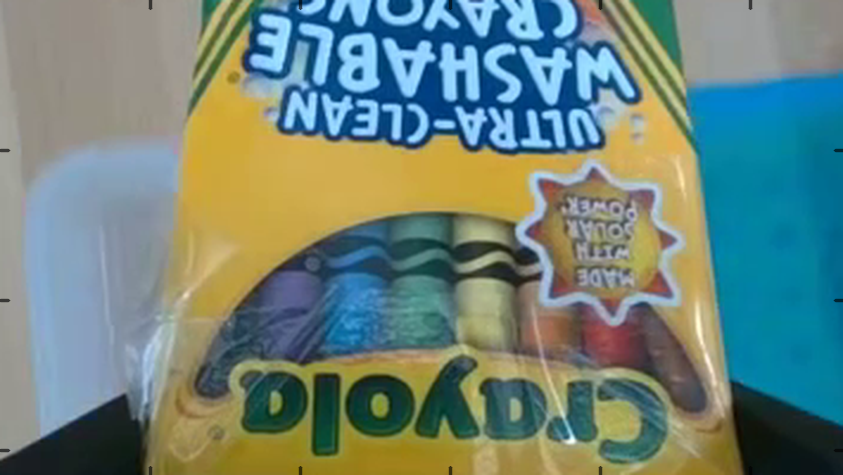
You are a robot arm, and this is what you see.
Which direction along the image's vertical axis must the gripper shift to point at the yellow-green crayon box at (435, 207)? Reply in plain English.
Up, toward the yellow-green crayon box at (435, 207).
